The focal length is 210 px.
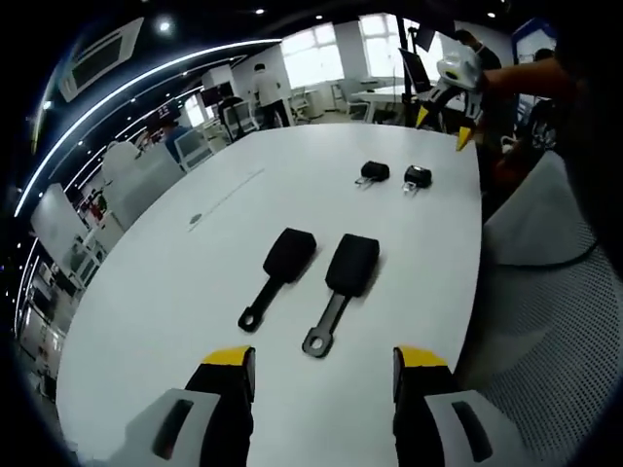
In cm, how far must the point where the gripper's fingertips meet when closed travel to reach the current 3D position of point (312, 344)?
10.7

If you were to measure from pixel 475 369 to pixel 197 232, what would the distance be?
1.839ft

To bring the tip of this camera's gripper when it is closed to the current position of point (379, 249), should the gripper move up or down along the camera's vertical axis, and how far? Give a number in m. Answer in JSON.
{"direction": "up", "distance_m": 0.057}

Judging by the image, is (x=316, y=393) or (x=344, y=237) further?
(x=344, y=237)

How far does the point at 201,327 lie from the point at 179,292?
0.343ft

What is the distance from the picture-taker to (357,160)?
47.7 centimetres

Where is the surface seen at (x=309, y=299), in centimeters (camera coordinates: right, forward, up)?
(-1.5, 25.3, -6.3)

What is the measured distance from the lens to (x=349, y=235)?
0.264 meters

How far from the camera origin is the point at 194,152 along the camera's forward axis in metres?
2.018

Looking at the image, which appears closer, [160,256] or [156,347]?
[156,347]

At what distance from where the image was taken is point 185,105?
310.7 cm

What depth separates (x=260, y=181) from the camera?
0.510m

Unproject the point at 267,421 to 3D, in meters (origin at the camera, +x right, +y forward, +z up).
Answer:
(-0.057, 0.157, -0.186)

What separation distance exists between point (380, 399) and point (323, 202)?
326 millimetres

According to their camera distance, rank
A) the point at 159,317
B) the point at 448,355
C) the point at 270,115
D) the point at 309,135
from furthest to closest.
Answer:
the point at 270,115 > the point at 309,135 > the point at 159,317 > the point at 448,355

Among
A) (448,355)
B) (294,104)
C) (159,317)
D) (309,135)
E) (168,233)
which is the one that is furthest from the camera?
(294,104)

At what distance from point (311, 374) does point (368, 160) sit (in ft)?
1.528

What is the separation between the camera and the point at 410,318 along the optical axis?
0.206 meters

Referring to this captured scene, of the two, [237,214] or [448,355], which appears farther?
[237,214]

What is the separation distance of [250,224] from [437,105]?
43.3 cm

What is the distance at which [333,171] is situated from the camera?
0.456 metres

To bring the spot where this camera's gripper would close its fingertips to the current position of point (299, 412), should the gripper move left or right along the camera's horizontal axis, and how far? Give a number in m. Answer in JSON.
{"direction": "left", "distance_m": 0.026}

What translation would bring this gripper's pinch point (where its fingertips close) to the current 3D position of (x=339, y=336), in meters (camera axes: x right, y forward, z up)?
(0.017, 0.098, -0.038)

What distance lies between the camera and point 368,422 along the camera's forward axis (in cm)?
14.3

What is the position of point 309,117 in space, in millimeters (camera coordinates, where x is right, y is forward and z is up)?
(-242, 3630, 2711)

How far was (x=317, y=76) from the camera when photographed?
130.62 inches

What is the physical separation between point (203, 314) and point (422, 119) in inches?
19.96
